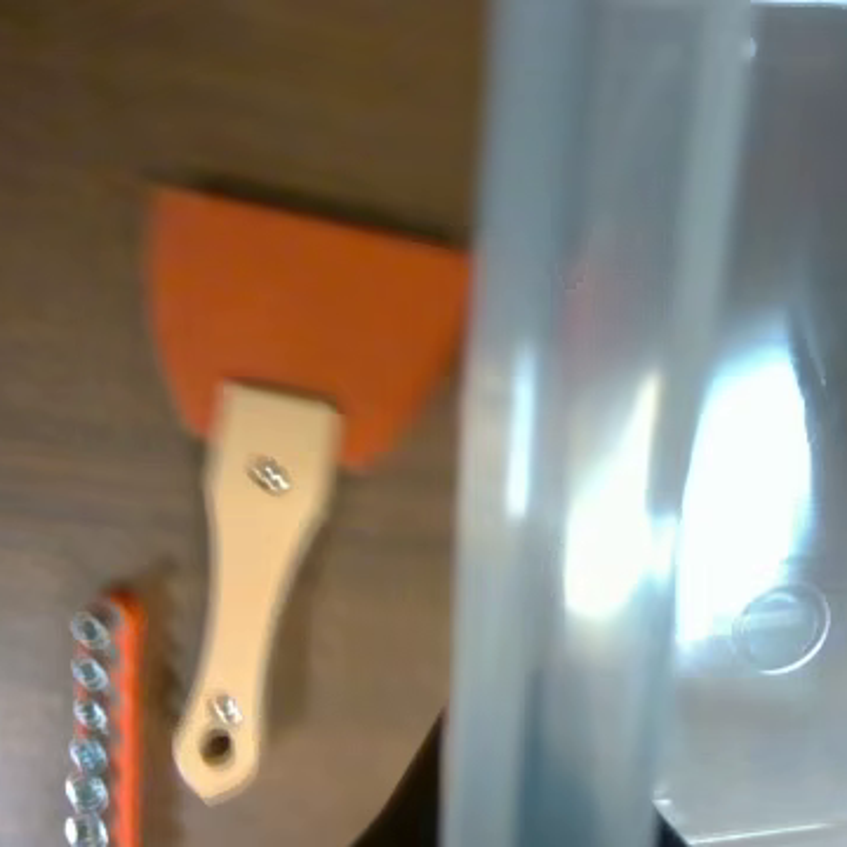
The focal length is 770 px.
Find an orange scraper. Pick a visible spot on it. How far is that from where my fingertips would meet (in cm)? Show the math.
Where the fingertips would meet: pixel (519, 696), depth ≈ 9.5 cm
Orange scraper: pixel (307, 307), depth ≈ 23.2 cm
Forward = object depth − fingertip depth = 23.2 − 9.5 = 13.7 cm
Right of the fingertips ≈ -6.6 cm
Down from the fingertips ≈ -7.0 cm
Distance = √(forward² + right² + down²) = √(13.7² + (-6.6)² + (-7.0)²) = 16.7 cm
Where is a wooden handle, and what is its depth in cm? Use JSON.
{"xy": [276, 434], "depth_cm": 23.2}
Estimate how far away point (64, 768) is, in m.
0.249
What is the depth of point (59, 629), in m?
0.246
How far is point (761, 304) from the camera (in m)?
0.254
